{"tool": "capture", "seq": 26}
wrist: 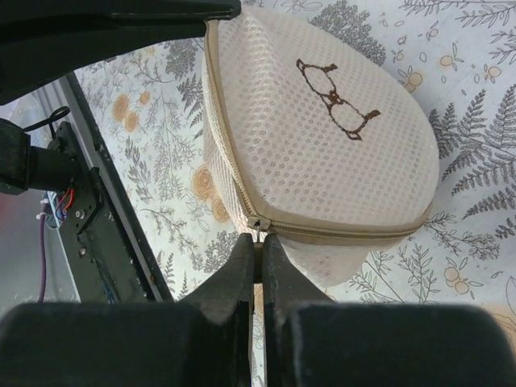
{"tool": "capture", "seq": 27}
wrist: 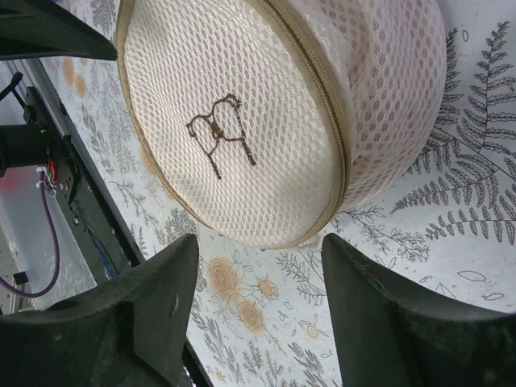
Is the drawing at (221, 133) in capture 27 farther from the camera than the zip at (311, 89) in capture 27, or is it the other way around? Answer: Probably the drawing.
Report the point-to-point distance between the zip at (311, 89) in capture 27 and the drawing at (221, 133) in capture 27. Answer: I'd say 7.2 cm.
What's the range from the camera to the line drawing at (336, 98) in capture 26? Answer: Looks like 17.3 cm.
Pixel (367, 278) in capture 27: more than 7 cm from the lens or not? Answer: yes
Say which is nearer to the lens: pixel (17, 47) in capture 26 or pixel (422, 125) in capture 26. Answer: Closer: pixel (17, 47) in capture 26
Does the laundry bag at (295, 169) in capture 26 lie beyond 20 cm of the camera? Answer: no
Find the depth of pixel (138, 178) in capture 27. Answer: The depth is 38.7 cm.
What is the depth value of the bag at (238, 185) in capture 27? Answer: Roughly 19.7 cm from the viewpoint.
